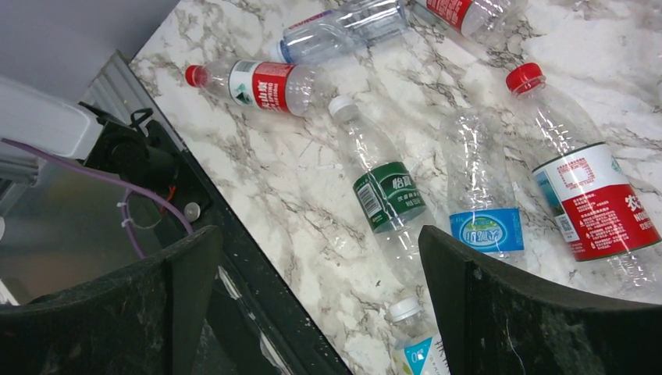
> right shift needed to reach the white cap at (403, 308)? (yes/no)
yes
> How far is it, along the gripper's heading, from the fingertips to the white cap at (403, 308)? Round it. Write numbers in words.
four centimetres
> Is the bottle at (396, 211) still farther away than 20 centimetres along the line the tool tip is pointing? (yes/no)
no
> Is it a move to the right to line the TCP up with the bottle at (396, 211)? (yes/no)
yes
